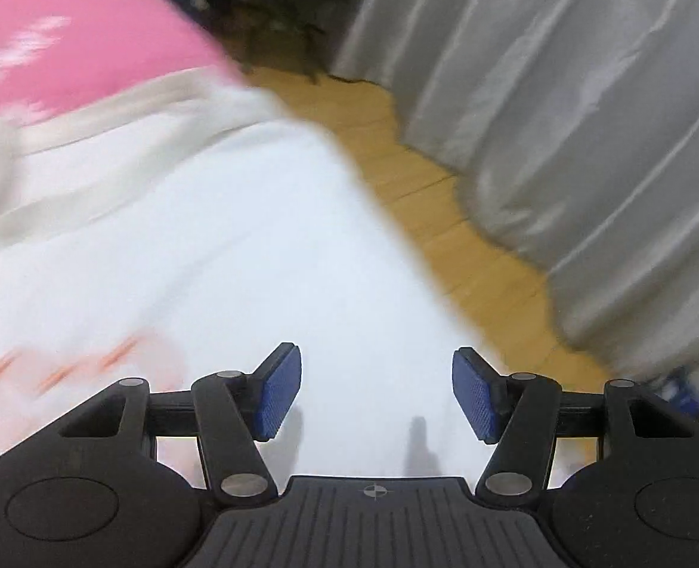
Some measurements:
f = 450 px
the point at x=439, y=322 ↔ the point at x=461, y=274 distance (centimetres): 76.6
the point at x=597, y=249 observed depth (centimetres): 93.3
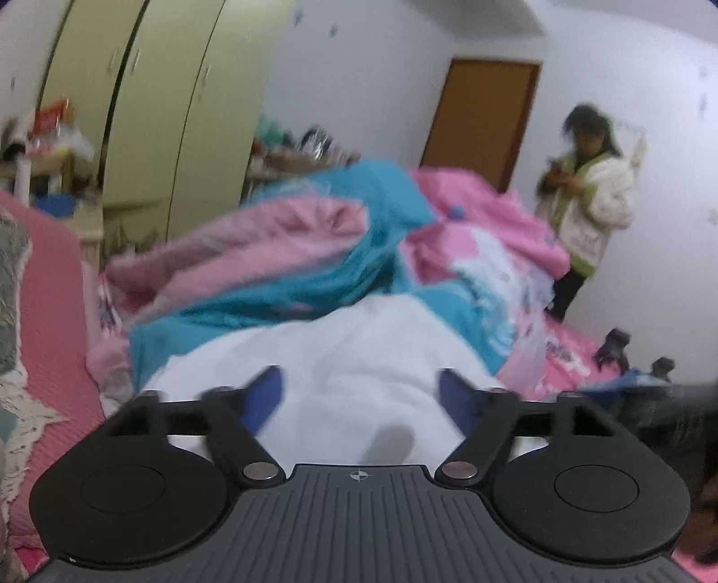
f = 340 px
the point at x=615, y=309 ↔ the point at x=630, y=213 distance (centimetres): 75.1
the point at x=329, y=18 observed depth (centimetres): 151.6
